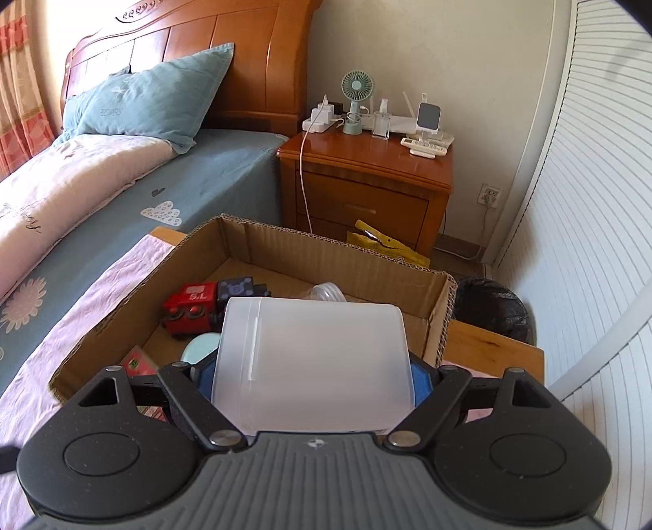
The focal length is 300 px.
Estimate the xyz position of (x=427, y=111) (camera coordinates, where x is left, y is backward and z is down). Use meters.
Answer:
(-0.313, -0.714, -0.471)

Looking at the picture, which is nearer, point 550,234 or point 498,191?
point 550,234

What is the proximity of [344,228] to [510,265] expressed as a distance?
2.101 feet

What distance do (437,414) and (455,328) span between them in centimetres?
26.4

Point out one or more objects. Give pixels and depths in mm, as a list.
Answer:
- white translucent container [313, 363]: 105 mm
- black bin [493, 310]: 718 mm
- box [326, 257]: 290 mm

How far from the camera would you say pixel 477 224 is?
1092 mm

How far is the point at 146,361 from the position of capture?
0.734 ft

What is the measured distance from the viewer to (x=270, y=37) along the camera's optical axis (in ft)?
2.404

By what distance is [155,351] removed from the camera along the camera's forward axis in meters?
0.253

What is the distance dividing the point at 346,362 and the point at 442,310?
16.1cm

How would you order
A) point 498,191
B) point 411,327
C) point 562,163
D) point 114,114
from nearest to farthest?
point 411,327 < point 562,163 < point 114,114 < point 498,191

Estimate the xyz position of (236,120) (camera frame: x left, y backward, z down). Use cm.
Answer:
(27.7, -93.2, -55.9)

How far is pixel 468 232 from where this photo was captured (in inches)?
44.62

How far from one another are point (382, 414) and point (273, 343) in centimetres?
4.8

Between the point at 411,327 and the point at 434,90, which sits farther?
the point at 434,90

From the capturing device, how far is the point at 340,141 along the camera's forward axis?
81.4 cm

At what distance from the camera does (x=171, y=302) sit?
0.259 metres

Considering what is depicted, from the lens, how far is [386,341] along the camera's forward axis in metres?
0.114
